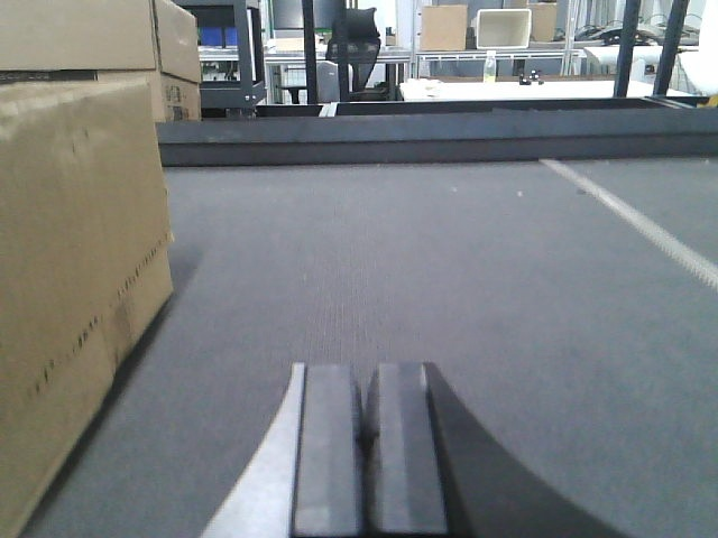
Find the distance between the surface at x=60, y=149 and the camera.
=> 31.7 cm.
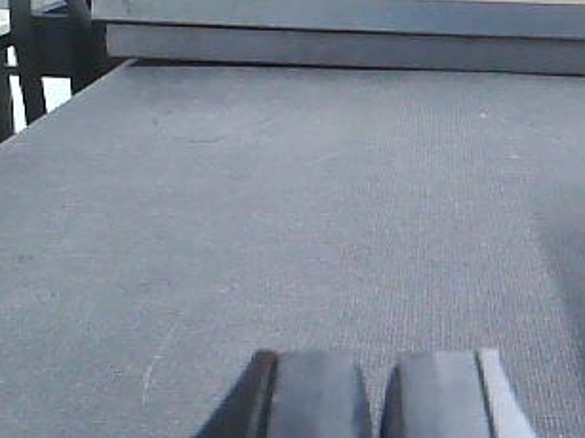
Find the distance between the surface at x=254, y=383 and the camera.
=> 9.9 cm.
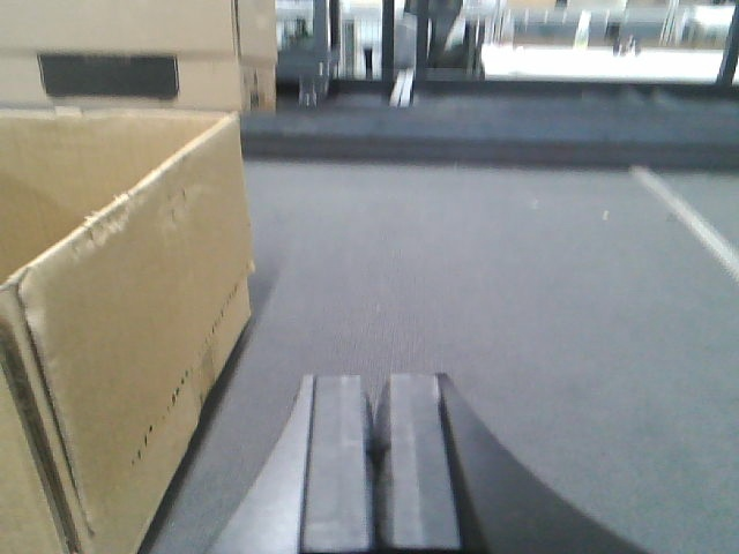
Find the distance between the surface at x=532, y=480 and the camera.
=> 8.1 cm.
